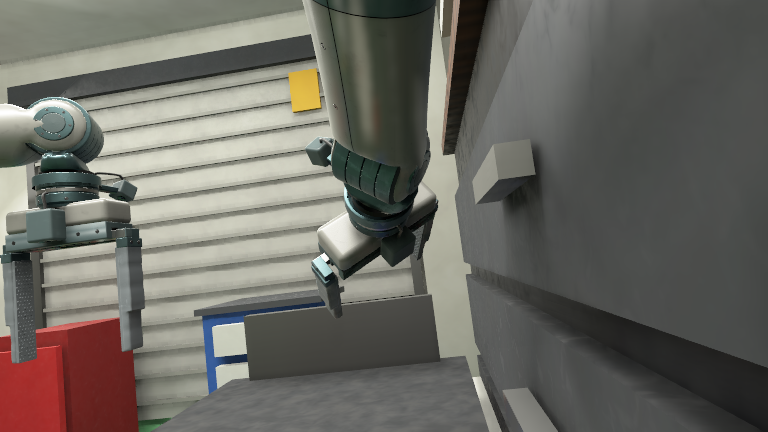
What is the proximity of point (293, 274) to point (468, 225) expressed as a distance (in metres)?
2.892

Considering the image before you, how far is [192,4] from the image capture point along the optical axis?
12.881 ft

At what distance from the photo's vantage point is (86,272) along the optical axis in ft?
13.142

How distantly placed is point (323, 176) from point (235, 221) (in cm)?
85.9

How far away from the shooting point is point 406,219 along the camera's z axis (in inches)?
17.97

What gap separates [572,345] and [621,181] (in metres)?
0.185

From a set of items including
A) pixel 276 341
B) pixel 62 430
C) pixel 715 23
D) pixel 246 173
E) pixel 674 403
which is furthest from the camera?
pixel 246 173

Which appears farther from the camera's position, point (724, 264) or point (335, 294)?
point (335, 294)

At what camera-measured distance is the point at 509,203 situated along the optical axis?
0.531 metres

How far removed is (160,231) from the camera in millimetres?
3961

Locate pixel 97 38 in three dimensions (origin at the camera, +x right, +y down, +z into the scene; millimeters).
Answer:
(-2710, -1679, 4267)

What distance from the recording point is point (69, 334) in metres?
3.089

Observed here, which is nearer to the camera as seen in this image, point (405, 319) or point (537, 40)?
point (537, 40)

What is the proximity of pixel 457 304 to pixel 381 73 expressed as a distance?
10.852 feet

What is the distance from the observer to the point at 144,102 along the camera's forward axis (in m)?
4.074

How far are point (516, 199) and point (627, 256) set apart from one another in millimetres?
262

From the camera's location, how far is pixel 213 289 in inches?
151.09

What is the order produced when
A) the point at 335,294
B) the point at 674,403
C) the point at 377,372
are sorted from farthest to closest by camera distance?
1. the point at 377,372
2. the point at 335,294
3. the point at 674,403

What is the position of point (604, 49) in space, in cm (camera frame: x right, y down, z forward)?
(10.9, -8.2, 22.2)

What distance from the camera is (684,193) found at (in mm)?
170

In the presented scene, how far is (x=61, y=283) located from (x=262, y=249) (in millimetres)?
1848

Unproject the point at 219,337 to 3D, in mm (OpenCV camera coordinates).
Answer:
(-992, 733, 2721)

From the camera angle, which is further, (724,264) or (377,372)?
(377,372)
